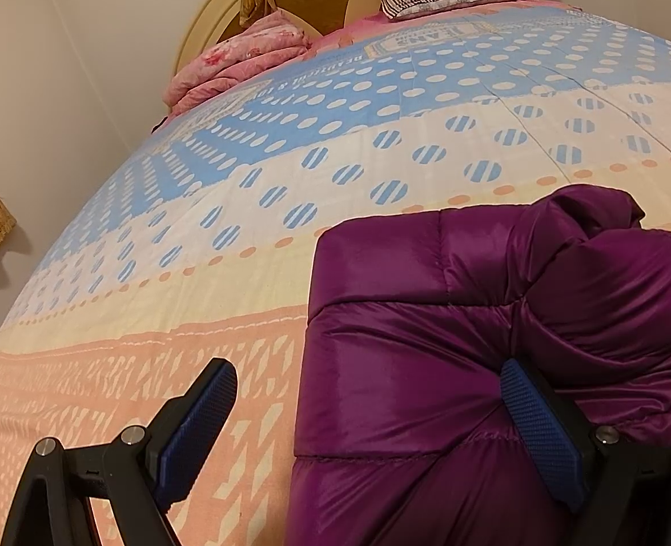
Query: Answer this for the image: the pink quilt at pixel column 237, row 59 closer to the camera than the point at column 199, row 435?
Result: Nope
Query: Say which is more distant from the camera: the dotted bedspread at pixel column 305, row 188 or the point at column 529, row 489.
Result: The dotted bedspread at pixel column 305, row 188
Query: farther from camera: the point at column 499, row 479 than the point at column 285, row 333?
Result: Nope
